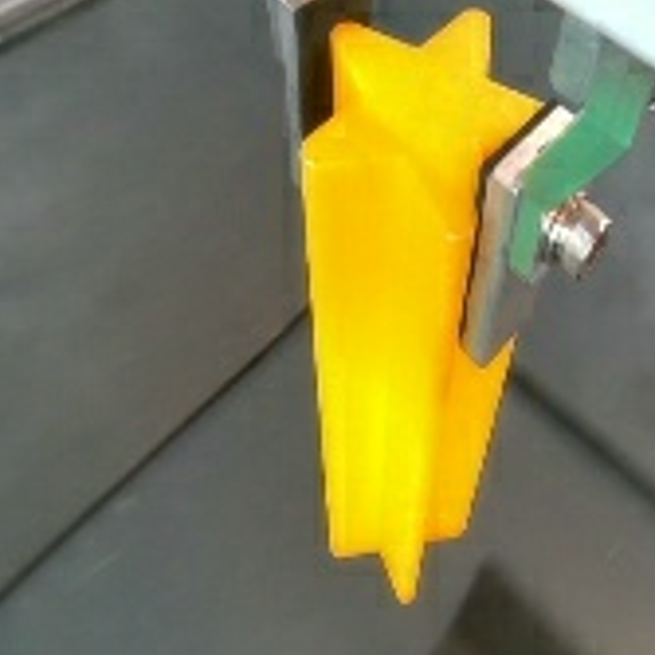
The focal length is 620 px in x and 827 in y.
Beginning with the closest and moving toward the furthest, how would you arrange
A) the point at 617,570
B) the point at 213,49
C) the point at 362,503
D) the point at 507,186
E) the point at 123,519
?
1. the point at 507,186
2. the point at 362,503
3. the point at 617,570
4. the point at 123,519
5. the point at 213,49

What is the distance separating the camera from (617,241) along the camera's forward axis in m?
0.411

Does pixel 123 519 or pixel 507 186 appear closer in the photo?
pixel 507 186

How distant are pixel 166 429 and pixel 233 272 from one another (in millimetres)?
97

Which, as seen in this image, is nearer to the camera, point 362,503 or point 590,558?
point 362,503

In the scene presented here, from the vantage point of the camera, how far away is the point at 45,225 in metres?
0.400

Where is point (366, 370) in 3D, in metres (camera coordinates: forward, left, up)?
(0.170, -0.011, -0.009)

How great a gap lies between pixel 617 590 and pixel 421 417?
0.905 ft

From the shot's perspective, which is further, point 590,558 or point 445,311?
point 590,558

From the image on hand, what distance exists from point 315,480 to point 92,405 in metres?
0.151

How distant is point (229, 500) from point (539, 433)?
0.218 m

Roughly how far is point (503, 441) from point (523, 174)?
1.110 feet

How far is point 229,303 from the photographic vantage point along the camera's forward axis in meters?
0.456

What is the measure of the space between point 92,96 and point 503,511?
34.0 cm

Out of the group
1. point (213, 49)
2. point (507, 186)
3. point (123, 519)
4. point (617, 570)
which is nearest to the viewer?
point (507, 186)

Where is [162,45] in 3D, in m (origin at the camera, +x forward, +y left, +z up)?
(0.439, 0.114, 0.147)

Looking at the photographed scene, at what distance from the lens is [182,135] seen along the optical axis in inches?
17.42

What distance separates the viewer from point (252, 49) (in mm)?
469

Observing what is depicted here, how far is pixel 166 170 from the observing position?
0.436m

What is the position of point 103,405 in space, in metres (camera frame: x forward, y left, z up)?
(0.413, 0.147, -0.039)

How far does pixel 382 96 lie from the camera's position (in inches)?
5.25

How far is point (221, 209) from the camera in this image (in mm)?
454

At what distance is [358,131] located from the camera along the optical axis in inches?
5.34
